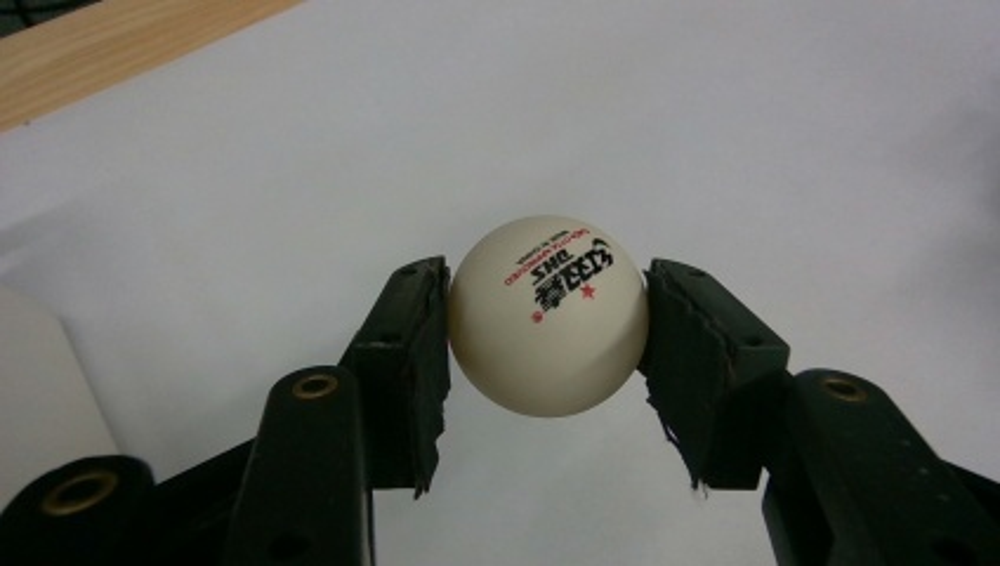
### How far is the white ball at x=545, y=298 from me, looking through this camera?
0.08 meters

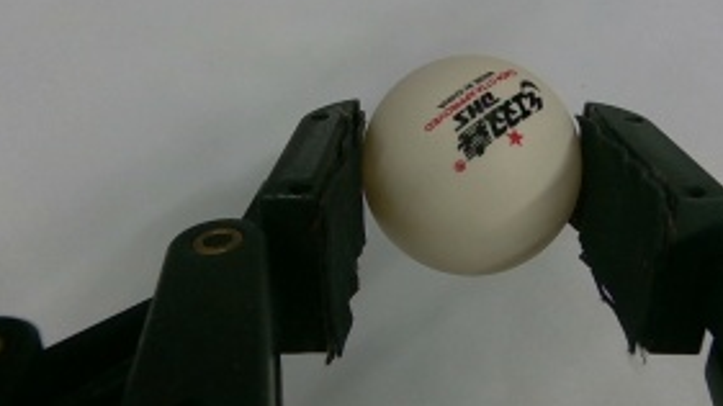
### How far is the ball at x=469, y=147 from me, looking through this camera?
0.08 meters

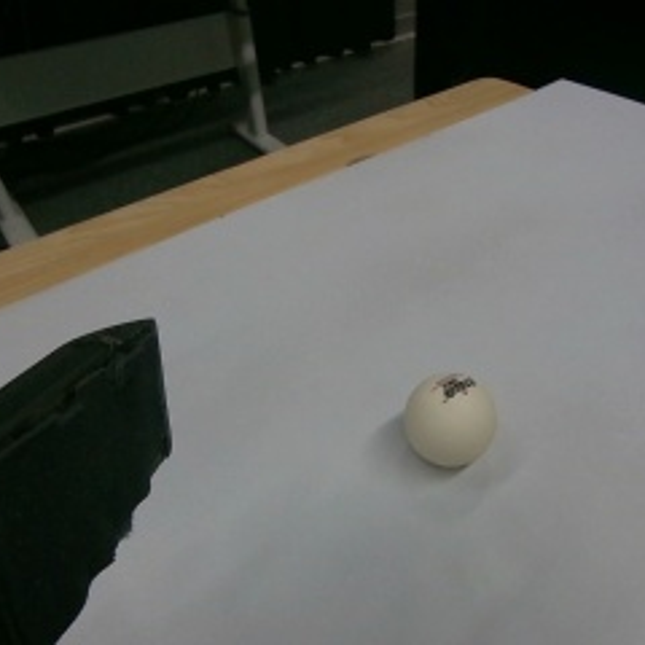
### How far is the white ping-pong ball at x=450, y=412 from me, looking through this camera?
0.24 meters

